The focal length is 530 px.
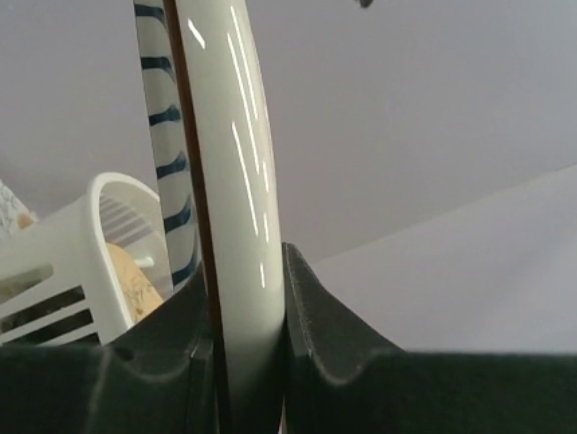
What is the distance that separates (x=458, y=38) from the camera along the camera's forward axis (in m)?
0.683

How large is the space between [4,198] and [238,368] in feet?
2.094

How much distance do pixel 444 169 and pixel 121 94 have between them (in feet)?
1.605

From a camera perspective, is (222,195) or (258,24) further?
(258,24)

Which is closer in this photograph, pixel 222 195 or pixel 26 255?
pixel 222 195

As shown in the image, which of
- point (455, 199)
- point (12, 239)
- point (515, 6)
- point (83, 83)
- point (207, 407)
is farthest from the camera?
point (455, 199)

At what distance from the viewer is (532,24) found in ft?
2.282

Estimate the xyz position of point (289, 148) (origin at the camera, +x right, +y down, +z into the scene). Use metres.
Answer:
(0.000, -0.095, 0.731)

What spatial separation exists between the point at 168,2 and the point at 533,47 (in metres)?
0.758

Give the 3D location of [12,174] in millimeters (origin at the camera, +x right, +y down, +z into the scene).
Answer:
(-349, -54, 645)

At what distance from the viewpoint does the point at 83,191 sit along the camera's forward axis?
0.697m

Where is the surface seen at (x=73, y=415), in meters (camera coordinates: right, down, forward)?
(-0.014, 0.013, 0.033)

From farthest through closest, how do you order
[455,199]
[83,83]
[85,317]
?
[455,199], [83,83], [85,317]

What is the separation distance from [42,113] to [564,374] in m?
0.670

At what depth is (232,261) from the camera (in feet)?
0.266

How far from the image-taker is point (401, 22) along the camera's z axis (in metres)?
0.651

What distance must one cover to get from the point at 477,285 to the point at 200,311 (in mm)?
729

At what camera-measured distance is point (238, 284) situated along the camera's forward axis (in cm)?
8.2

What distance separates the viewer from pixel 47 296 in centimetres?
47.1

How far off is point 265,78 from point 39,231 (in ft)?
1.064

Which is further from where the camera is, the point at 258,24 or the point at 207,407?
the point at 258,24

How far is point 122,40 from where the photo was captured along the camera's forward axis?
581mm

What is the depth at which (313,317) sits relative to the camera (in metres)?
0.092
